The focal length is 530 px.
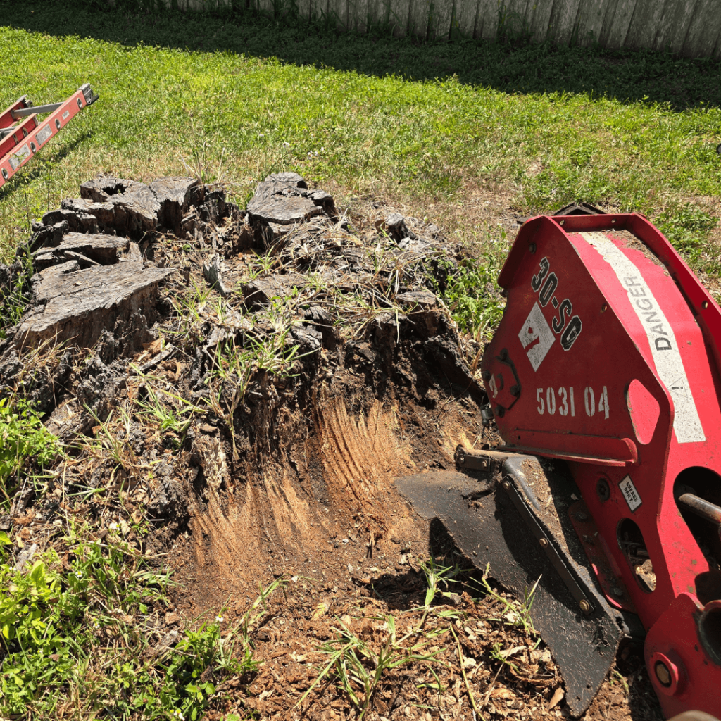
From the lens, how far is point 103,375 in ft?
9.06

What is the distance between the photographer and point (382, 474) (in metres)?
3.16

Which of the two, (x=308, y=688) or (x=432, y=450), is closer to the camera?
(x=308, y=688)

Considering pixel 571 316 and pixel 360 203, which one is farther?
pixel 360 203

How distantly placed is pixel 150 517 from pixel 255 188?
3.43 metres

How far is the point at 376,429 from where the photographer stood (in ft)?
10.9

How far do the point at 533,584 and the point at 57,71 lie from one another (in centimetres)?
1019

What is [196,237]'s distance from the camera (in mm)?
4047

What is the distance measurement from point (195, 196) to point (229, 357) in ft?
6.33

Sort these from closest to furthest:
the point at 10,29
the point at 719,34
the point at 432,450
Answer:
the point at 432,450, the point at 719,34, the point at 10,29

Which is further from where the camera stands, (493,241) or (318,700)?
(493,241)

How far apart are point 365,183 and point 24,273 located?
3.34 metres

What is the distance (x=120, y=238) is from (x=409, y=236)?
2.18 metres

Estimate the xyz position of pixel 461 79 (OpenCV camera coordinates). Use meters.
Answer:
(1.66, -4.60, 8.62)

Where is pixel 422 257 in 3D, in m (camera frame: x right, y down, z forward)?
(0.47, -0.78, 3.99)

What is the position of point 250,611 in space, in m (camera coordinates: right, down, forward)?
(-0.50, 1.13, 2.37)

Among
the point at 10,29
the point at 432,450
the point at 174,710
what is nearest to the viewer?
the point at 174,710

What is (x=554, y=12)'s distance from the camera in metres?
9.11

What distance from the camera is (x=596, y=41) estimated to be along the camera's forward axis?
9.00 metres

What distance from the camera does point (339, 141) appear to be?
6.45 m

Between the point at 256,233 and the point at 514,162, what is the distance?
11.8ft

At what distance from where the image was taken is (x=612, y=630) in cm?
190

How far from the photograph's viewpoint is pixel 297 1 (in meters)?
10.4
